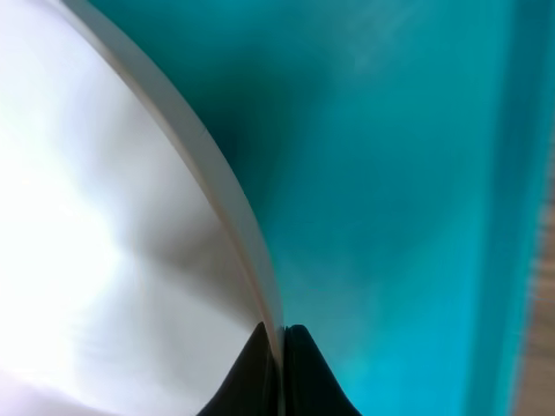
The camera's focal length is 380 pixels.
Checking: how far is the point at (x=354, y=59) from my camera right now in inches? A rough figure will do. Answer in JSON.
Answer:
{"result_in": 6}
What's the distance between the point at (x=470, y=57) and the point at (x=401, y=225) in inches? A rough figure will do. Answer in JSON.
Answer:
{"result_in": 3}
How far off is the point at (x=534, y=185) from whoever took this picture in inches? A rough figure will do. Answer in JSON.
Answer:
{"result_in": 6}
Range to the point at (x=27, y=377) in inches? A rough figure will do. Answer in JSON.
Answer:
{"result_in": 4}
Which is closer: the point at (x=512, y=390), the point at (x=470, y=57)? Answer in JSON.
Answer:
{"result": "point at (x=470, y=57)"}
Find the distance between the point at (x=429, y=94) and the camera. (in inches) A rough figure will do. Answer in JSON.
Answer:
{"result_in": 6}
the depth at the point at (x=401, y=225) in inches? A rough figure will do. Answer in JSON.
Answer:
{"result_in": 7}
